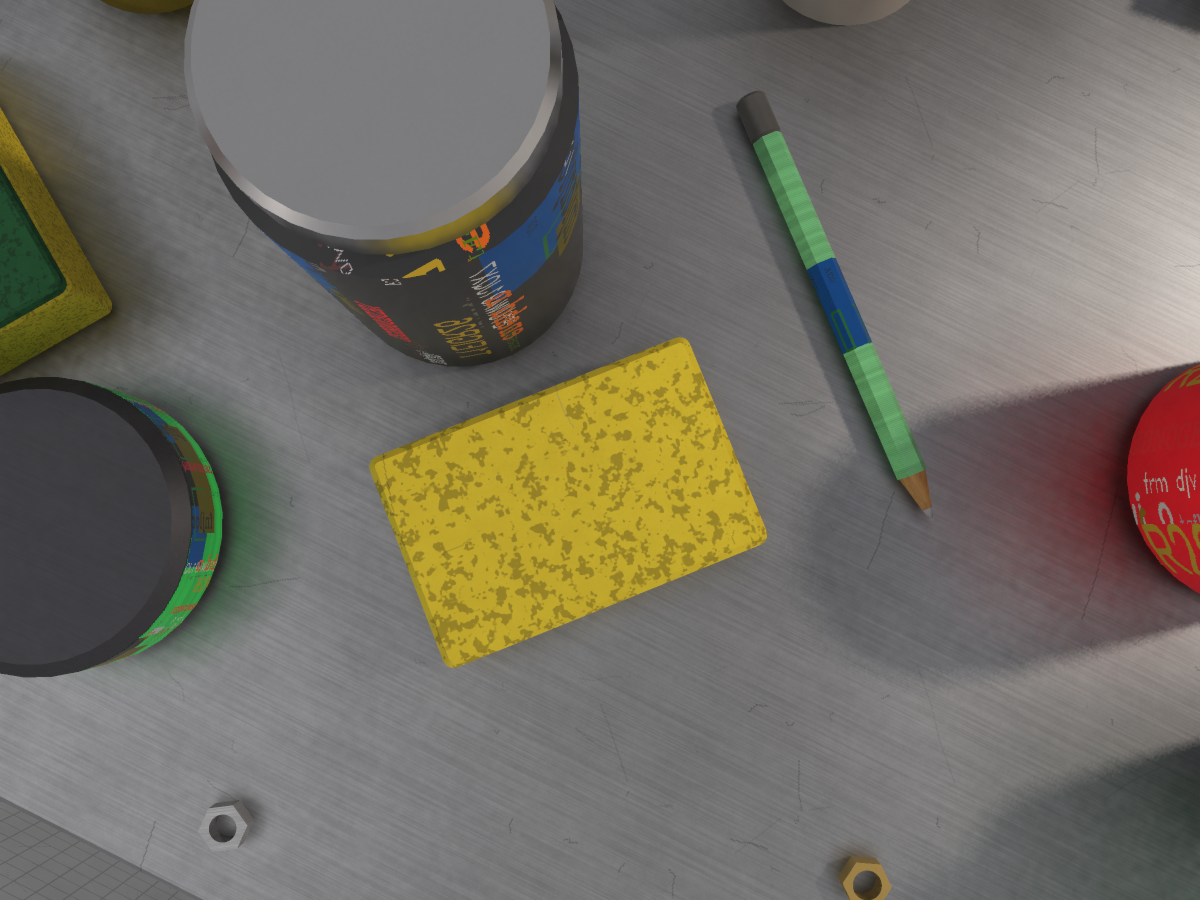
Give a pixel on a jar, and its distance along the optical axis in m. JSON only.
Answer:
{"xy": [404, 157], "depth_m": 0.203}

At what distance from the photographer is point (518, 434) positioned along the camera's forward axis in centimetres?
31.3

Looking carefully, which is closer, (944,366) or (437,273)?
(437,273)

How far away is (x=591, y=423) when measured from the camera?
31.3cm

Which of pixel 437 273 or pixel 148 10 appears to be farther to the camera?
pixel 148 10

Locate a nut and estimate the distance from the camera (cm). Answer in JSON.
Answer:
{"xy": [858, 867], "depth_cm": 32.7}

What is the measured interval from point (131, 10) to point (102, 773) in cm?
24.1

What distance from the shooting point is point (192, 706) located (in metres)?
0.34

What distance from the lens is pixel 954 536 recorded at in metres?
0.34

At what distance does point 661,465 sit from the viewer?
312 mm

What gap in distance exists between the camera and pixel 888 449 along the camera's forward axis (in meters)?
0.34

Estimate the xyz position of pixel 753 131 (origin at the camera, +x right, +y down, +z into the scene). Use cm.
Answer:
(4.8, -10.0, 34.3)

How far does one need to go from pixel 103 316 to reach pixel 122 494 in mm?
69

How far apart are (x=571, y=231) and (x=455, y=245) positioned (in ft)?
0.21

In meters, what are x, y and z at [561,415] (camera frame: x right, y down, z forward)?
(-0.011, -0.010, 0.313)

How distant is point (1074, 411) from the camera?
345 millimetres

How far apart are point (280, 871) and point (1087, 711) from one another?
253 mm

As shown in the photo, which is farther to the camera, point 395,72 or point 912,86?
point 912,86

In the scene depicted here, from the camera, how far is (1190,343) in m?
0.35
